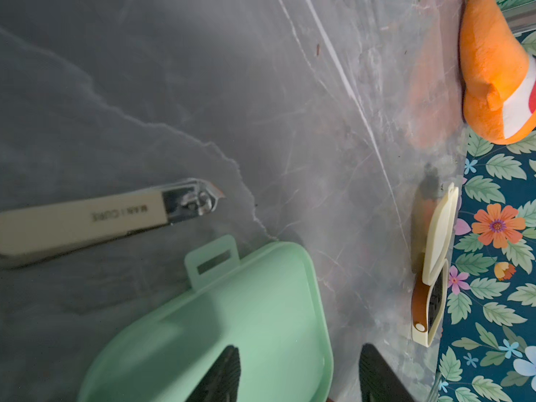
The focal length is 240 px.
What horizontal direction, left or right, takes the mint green case @ (251, 305) to the cream-handled clipper in this picture? left
To get to the mint green case @ (251, 305), what vertical direction in the photo does the cream-handled clipper need to move in? down
The cream-handled clipper is staying where it is; to get the mint green case @ (251, 305) there, must it go farther from the camera or closer to it? closer
